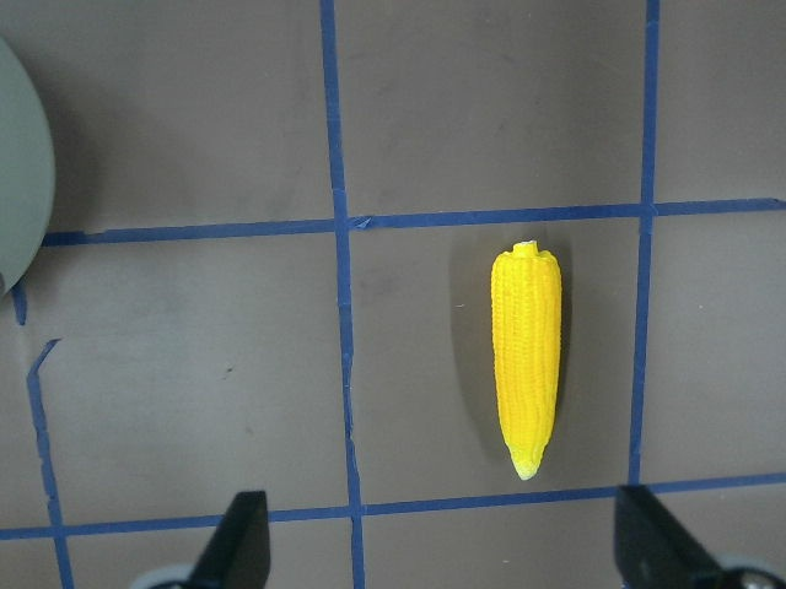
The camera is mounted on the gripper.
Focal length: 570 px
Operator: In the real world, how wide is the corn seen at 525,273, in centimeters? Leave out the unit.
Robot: 4.5
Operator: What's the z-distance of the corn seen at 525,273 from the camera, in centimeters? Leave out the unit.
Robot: 40.2
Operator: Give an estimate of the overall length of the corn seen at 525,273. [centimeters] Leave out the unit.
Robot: 18.9
